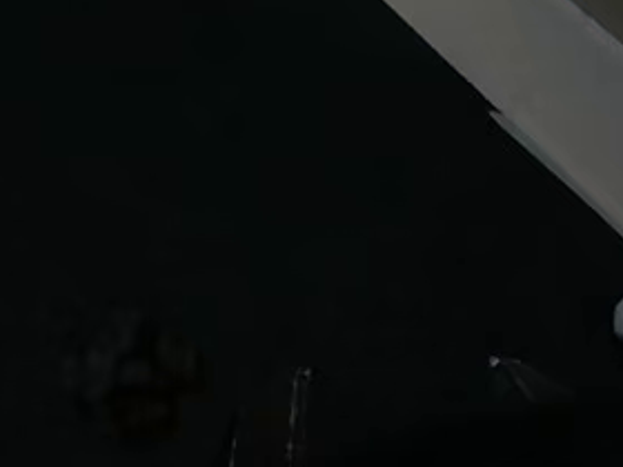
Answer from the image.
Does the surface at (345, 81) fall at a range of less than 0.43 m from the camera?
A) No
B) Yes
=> A
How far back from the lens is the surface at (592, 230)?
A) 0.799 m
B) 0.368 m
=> A
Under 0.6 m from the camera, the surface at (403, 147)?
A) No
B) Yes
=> A
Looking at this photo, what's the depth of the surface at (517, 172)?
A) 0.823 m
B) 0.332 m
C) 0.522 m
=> A
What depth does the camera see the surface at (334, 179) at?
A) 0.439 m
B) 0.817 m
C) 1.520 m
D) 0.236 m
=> B
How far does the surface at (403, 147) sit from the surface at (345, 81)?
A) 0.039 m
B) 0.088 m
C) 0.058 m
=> B
